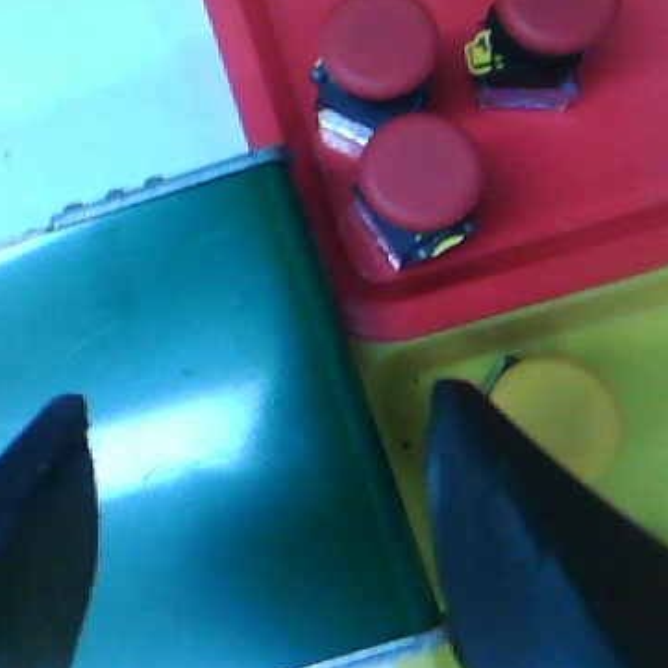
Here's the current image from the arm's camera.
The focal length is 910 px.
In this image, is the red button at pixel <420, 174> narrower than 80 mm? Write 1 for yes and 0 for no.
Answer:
1
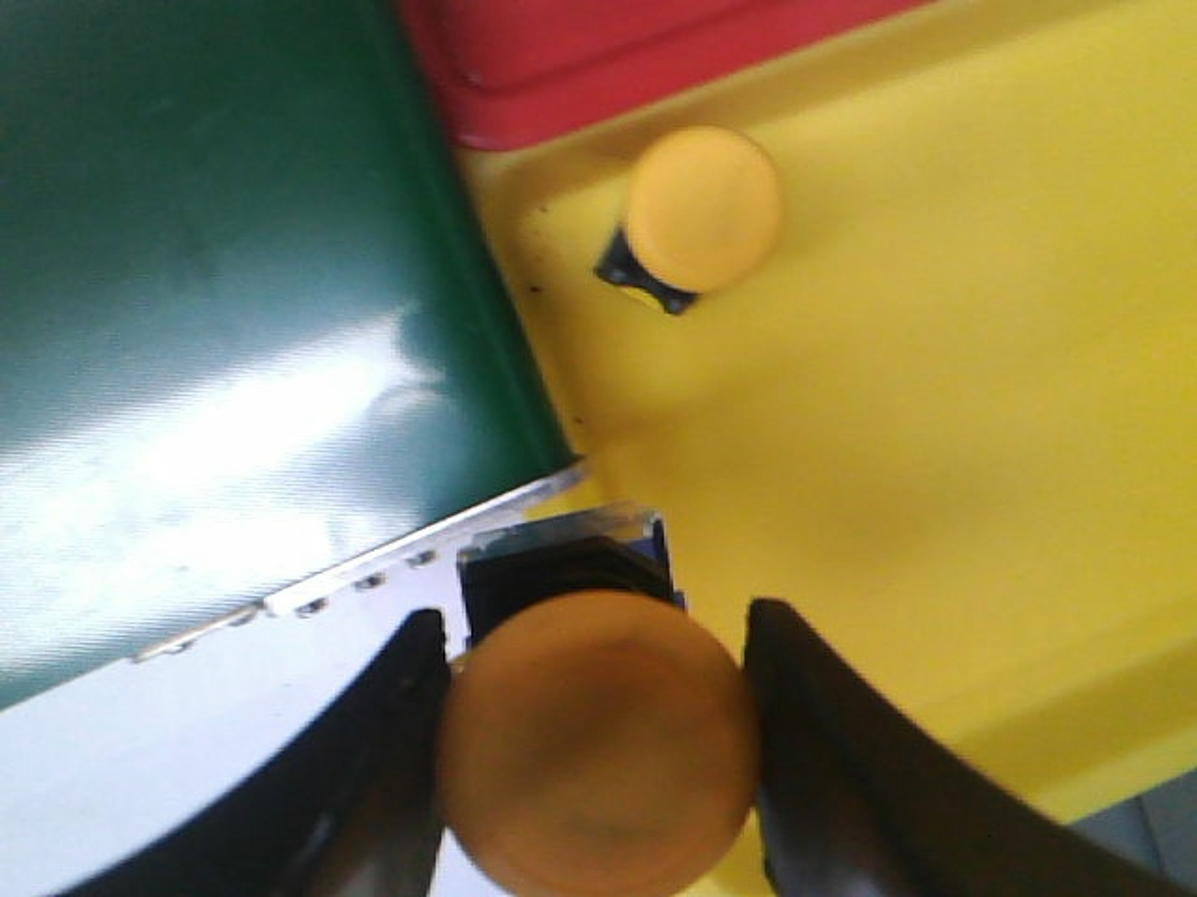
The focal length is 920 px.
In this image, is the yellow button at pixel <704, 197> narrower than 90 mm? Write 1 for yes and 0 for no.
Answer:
1
